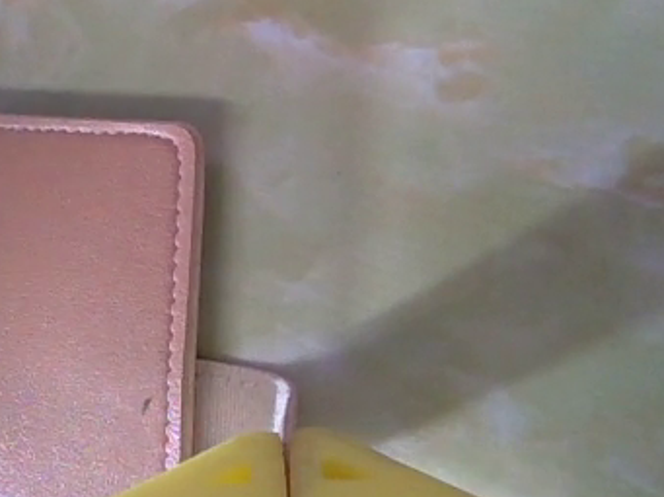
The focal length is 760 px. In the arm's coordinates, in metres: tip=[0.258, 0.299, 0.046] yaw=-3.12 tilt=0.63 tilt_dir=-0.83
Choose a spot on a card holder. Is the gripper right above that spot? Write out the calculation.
Card holder: at (53, 328)
Spot straight below the gripper: (374, 400)
Offset right in the picture: about -0.058 m
Offset up in the picture: about 0.010 m
Picture right, in the arm's axes = (cos(yaw), sin(yaw)) = (cos(-3.12), sin(-3.12)) = (-1.000, -0.022)
Picture up, in the arm's axes = (-sin(yaw), cos(yaw)) = (0.022, -1.000)
Move = offset right * picture right + offset up * picture up = -0.058 * (-1.000, -0.022) + 0.010 * (0.022, -1.000) = (0.058, -0.009) m
New position = tip + move = (0.258, 0.299) + (0.058, -0.009) = (0.316, 0.290) m
Length of the move = sqrt(0.058^2 + (-0.009)^2) = 0.059 m
Lined up (within 0.02 m)? 0.059 >= 0.02, so no
